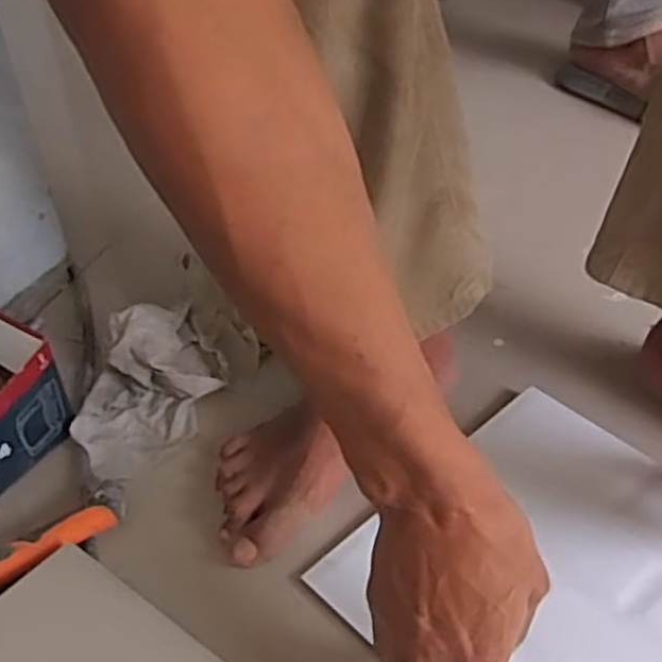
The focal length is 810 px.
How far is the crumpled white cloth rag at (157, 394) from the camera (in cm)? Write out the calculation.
Edges: (69, 433), (202, 337)
True size ≈ 13.4 cm
Size in the image = √((202 − 69)² + (433 − 337)²) = 164 px
Distance = focal length × true size ÷ size in the image = 810 × 13.4 ÷ 164 = 66.2 cm
